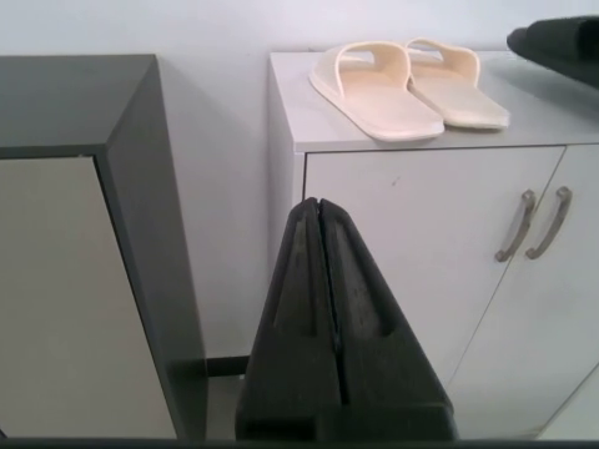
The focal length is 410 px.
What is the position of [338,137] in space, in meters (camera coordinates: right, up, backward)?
(0.034, 0.076, -0.360)

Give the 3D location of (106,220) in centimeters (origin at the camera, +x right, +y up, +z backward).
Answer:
(-18.3, 0.4, -37.9)

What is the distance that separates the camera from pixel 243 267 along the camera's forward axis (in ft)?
2.615

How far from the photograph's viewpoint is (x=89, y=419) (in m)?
0.574

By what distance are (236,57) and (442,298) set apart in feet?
1.385

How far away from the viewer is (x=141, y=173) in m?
0.449

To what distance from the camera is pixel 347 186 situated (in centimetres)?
38.1

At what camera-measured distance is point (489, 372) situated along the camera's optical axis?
655mm

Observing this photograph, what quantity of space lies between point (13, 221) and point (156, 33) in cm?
30.7

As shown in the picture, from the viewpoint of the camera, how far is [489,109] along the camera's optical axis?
1.242ft

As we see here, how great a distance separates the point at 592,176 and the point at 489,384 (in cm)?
41.2

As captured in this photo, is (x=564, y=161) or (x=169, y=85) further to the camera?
(x=169, y=85)

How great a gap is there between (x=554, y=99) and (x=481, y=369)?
0.415m

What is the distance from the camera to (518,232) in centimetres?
44.9

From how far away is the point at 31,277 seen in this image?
16.06 inches

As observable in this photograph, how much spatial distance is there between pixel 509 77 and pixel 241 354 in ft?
2.578

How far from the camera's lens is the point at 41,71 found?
472 mm

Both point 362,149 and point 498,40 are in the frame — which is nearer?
point 362,149

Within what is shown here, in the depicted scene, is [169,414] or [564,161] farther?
[169,414]

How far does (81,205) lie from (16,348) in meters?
0.238

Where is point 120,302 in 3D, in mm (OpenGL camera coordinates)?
(-200, -87, -444)
